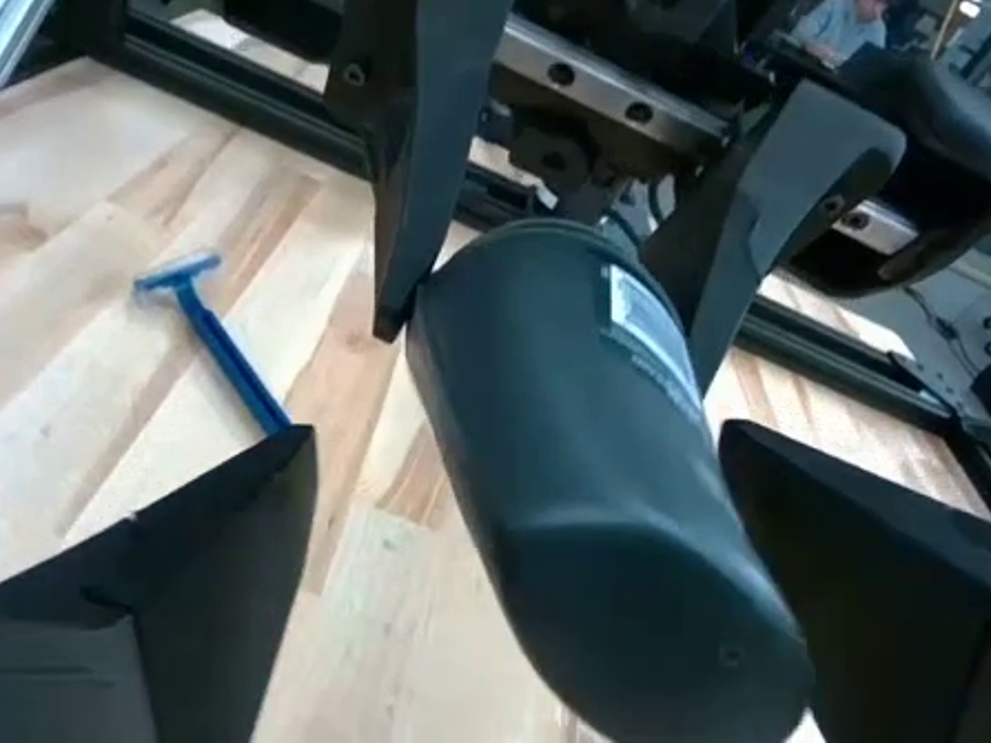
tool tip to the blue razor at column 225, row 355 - 245 millimetres
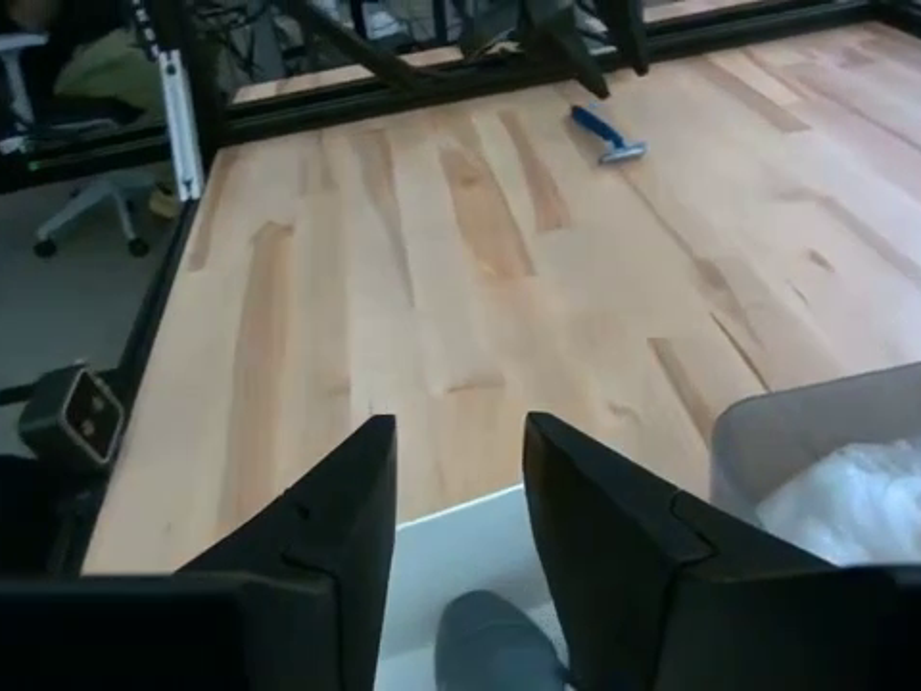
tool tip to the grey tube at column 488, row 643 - 127 millimetres
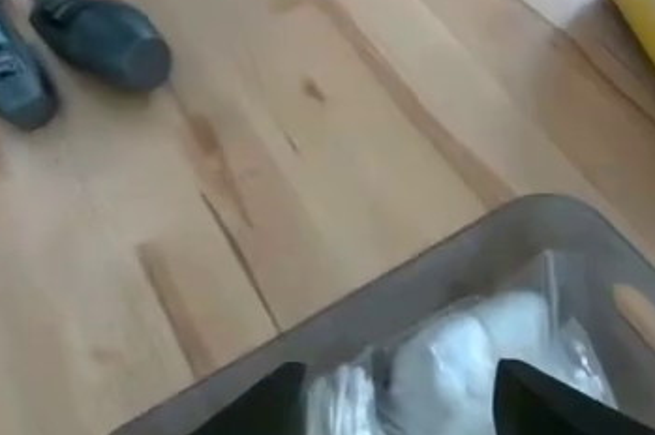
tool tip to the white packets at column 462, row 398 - 117 millimetres
